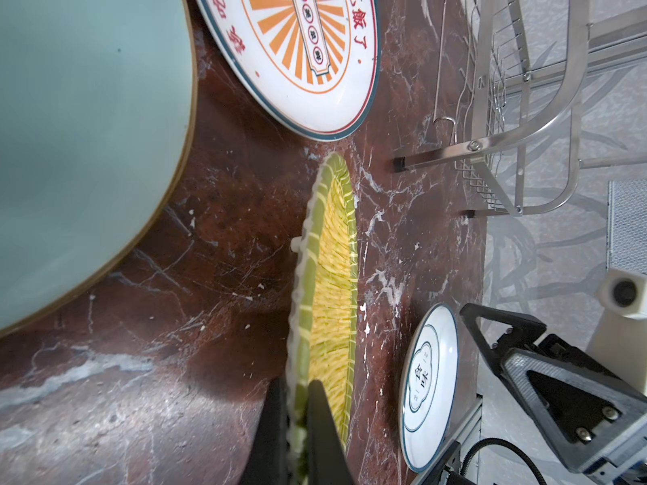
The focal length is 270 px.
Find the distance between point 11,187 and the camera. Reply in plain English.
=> The estimated depth of point 11,187 from the camera is 8.7 cm.
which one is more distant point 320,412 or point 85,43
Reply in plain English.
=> Looking at point 320,412 and point 85,43, the one further back is point 85,43.
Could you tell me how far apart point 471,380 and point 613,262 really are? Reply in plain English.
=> Between point 471,380 and point 613,262, the distance is 33.4 cm.
